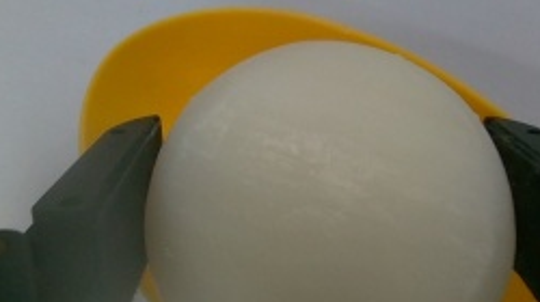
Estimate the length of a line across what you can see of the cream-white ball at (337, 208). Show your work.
Physical size ≈ 5.9 cm
Edge pixels: (147, 208), (510, 208)
Size in pixels = 510 - 147 = 363 px
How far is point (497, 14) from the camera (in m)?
0.165
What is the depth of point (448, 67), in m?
0.161
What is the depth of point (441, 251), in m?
0.068
